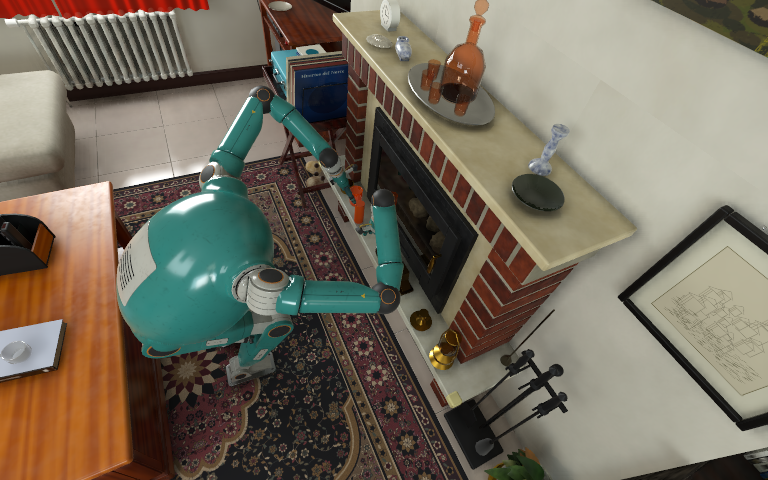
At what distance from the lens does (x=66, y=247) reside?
1407mm

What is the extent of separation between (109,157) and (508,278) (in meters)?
2.57

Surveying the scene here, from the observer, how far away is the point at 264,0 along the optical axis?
2372 mm

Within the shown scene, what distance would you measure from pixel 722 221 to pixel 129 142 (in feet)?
9.80

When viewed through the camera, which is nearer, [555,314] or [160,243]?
[160,243]

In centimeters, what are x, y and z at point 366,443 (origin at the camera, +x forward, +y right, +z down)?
(153.3, -7.1, 82.5)

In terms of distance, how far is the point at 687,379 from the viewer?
0.87 m

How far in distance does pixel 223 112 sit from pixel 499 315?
8.416ft

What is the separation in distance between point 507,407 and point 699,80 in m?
1.08

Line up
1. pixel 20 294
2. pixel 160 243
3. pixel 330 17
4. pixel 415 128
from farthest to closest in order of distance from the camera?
pixel 330 17
pixel 20 294
pixel 415 128
pixel 160 243

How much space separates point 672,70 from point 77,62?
316.9 cm

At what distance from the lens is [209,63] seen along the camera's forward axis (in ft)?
9.57

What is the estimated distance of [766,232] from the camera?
663 mm

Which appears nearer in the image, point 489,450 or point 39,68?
point 489,450

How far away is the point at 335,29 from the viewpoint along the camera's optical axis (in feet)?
7.30

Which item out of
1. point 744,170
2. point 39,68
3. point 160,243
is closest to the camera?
point 744,170

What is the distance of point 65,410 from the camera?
3.534 ft

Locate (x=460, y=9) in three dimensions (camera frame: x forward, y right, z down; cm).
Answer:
(120.1, 24.3, -73.2)

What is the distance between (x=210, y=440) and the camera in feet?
4.86

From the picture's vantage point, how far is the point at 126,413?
109.3 centimetres

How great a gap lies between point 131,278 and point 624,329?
4.290 ft

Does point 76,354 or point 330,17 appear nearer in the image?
point 76,354

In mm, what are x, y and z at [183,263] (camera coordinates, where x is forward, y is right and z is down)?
(975, -517, 61)
